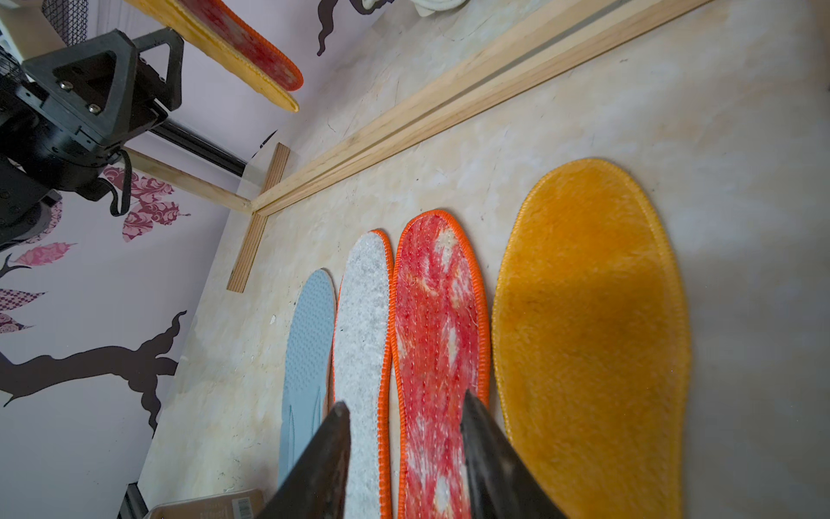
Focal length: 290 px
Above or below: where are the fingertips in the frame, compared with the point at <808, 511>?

above

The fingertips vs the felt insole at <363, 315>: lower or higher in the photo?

lower

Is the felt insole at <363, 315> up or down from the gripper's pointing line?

down

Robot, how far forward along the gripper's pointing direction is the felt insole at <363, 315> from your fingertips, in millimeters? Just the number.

128

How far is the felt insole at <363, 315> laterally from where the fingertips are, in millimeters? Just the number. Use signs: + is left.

+35

